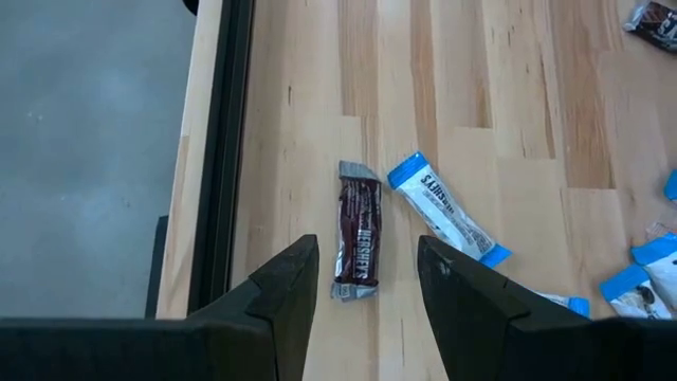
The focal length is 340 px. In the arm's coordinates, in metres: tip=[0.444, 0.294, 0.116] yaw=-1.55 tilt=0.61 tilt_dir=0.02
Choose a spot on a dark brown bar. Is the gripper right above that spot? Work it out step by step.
Dark brown bar: at (358, 230)
Where the gripper would land: (357, 268)
Gap right in the picture ≈ 0.000 m
Gap up in the picture ≈ 0.024 m
Picture right, in the arm's axes = (cos(yaw), sin(yaw)) = (cos(-1.55), sin(-1.55)) = (0.021, -1.000)
Picture up, in the arm's axes = (-sin(yaw), cos(yaw)) = (1.000, 0.021)
Move = gap right · picture right + gap up · picture up = 0.000 · (0.021, -1.000) + 0.024 · (1.000, 0.021) = (0.024, 0.001) m
Target = tip + move = (0.444, 0.294) + (0.024, 0.001) = (0.468, 0.295) m
Distance to move = √(0.024² + 0.001²) = 0.024 m
Lined up (within 0.02 m)? 0.024 ≥ 0.02, so no
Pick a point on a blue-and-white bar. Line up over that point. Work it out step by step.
Blue-and-white bar: at (446, 207)
Where the gripper would land: (357, 268)
Gap right in the picture ≈ 0.058 m
Gap up in the picture ≈ 0.038 m
Picture right, in the arm's axes = (cos(yaw), sin(yaw)) = (cos(-1.55), sin(-1.55)) = (0.021, -1.000)
Picture up, in the arm's axes = (-sin(yaw), cos(yaw)) = (1.000, 0.021)
Move = gap right · picture right + gap up · picture up = 0.058 · (0.021, -1.000) + 0.038 · (1.000, 0.021) = (0.039, -0.057) m
Target = tip + move = (0.444, 0.294) + (0.039, -0.057) = (0.483, 0.237) m
Distance to move = √(0.039² + (-0.057)²) = 0.069 m
Lined up before moving (within 0.02 m)? 0.069 ≥ 0.02, so no
